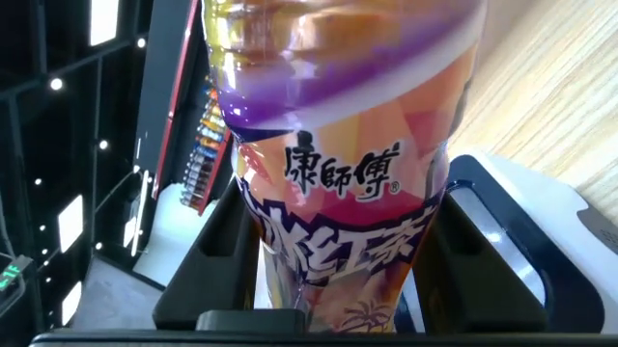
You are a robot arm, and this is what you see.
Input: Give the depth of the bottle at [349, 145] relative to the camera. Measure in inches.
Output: 2.5 inches
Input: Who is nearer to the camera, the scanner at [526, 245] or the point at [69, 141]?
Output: The scanner at [526, 245]
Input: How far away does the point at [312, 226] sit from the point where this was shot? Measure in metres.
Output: 0.076 metres
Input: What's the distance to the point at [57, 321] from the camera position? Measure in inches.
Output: 141.9 inches
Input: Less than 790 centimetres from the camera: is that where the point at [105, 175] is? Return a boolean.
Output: True
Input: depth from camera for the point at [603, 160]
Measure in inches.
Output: 6.8 inches
